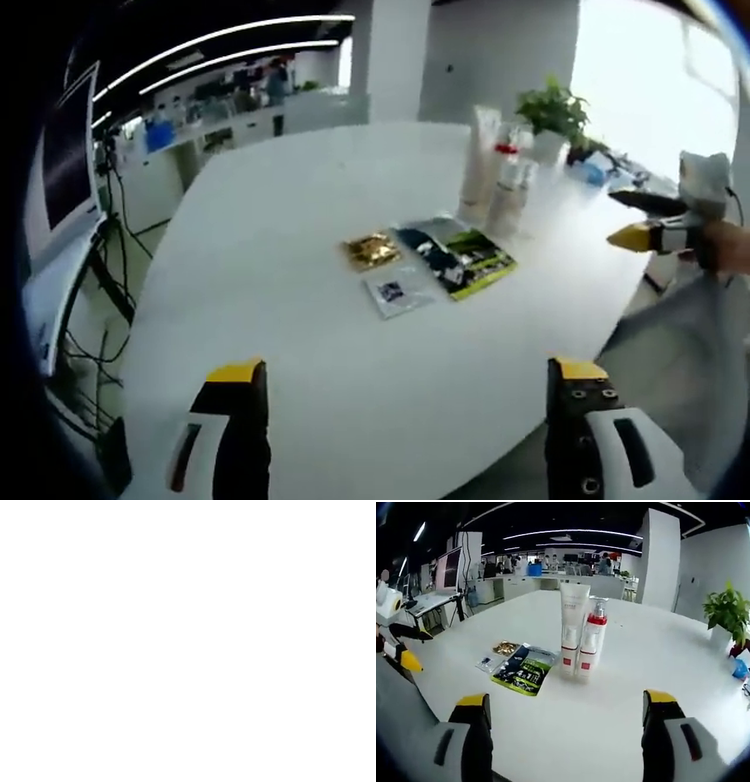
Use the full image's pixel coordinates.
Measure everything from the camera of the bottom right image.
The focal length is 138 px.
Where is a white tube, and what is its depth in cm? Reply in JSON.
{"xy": [572, 628], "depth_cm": 24.0}
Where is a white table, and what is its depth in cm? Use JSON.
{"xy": [653, 666], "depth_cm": 32.2}
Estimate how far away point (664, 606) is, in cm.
220.8
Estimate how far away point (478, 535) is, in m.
3.10
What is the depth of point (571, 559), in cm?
481.9
